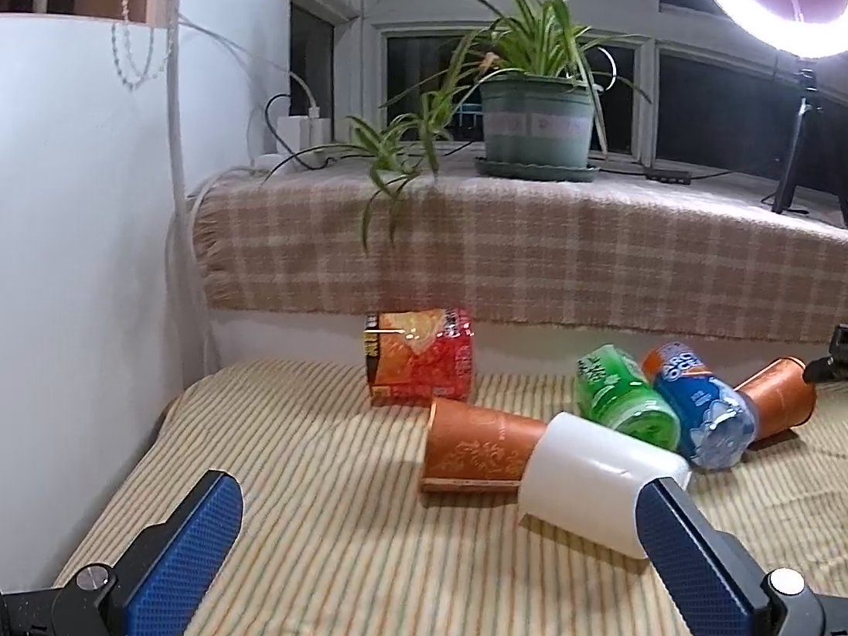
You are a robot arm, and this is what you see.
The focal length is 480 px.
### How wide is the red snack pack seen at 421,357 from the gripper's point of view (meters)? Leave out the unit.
0.094

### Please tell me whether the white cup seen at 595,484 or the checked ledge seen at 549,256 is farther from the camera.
checked ledge

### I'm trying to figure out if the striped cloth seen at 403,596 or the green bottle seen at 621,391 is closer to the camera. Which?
striped cloth

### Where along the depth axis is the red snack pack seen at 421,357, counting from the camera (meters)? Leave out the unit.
0.412

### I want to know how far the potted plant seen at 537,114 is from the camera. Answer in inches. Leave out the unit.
18.4

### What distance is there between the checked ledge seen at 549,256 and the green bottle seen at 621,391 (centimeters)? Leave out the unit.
15.2

